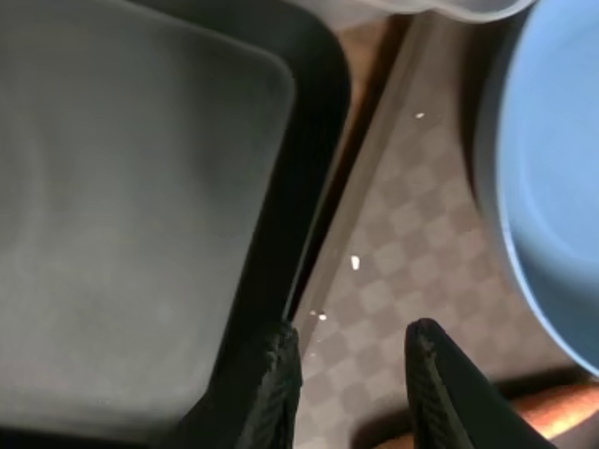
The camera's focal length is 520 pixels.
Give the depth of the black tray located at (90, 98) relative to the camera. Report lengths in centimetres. About 18.0 cm from the camera.
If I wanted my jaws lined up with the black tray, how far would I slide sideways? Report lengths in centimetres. My estimate is 8.9 cm to the left.
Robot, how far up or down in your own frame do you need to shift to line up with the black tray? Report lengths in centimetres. About 1.3 cm up.
